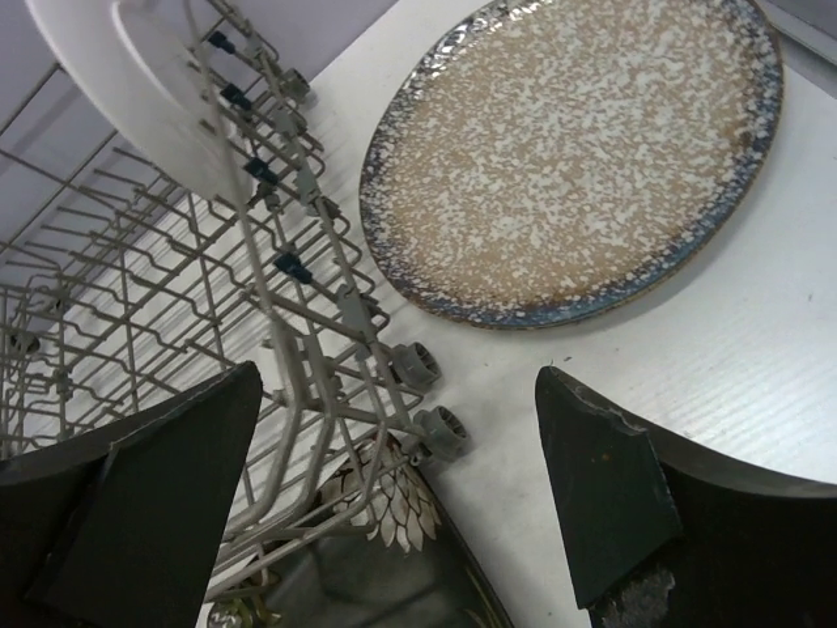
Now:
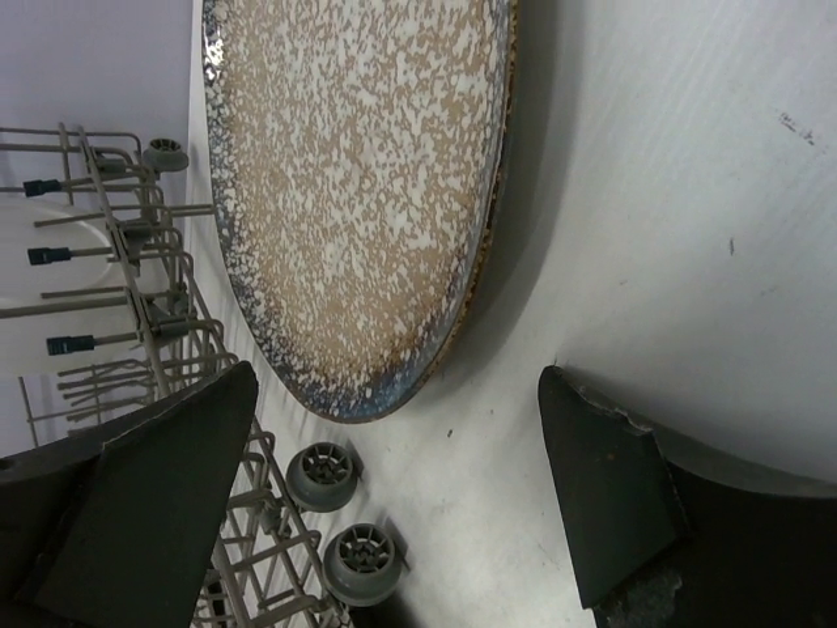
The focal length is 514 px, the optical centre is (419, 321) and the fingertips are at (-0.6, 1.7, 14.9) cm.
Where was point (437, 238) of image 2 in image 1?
[630, 243]
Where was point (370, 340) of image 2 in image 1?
[526, 285]
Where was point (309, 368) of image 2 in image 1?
[435, 289]
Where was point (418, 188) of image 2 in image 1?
[626, 213]
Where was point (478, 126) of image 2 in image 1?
[697, 200]
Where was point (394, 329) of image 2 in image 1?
[560, 283]
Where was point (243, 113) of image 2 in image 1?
[437, 104]
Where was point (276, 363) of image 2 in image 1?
[394, 276]
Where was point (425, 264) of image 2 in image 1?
[612, 254]
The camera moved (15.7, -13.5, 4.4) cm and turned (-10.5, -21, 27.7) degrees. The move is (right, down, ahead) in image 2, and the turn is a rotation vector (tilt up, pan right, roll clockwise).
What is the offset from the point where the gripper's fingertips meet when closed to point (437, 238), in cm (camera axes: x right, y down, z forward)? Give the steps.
In image 1: (630, 243)
Lens distortion: small
With the camera's turn undone = (630, 243) rotated by (10.5, 21, -27.7) degrees = (806, -65)
Disparity in x = 806 − 437 = 369 px
Pixels from centre = 806 − 419 = 387 px
Depth = (focal length × move right − pixels from centre × move ahead) ÷ disparity = (514 × 15.7 − 387 × 4.4) ÷ 369 = (8069.8 − 1702.8) ÷ 369 = 6367 ÷ 369 = 17.3 cm
Right of the camera = (x − centre x) × depth ÷ focal length = (437 − 419) × 17.3 ÷ 514 = 0.6 cm
Down from the camera = (y − centre y) × depth ÷ focal length = (238 − 321) × 17.3 ÷ 514 = -2.8 cm
From the fingertips = (right, down, depth) − fingertips = (0.6, -2.8, 17.3) − (-0.6, 1.7, 14.9) = (1.2, -4.5, 2.4) cm
Between the fingers? no
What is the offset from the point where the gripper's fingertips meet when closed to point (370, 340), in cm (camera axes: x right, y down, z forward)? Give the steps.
In image 1: (526, 285)
Lens distortion: small
With the camera's turn undone = (526, 285) rotated by (10.5, 21, -27.7) degrees = (689, 71)
Disparity in x = 689 − 370 = 319 px
Pixels from centre = 689 − 419 = 270 px
Depth = (focal length × move right − pixels from centre × move ahead) ÷ disparity = (514 × 15.7 − 270 × 4.4) ÷ 319 = (8069.8 − 1188) ÷ 319 = 6881.8 ÷ 319 = 21.6 cm
Right of the camera = (x − centre x) × depth ÷ focal length = (370 − 419) × 21.6 ÷ 514 = -2.1 cm
Down from the camera = (y − centre y) × depth ÷ focal length = (340 − 321) × 21.6 ÷ 514 = 0.8 cm
From the fingertips = (right, down, depth) − fingertips = (-2.1, 0.8, 21.6) − (-0.6, 1.7, 14.9) = (-1.5, -0.9, 6.7) cm
Between the fingers? no
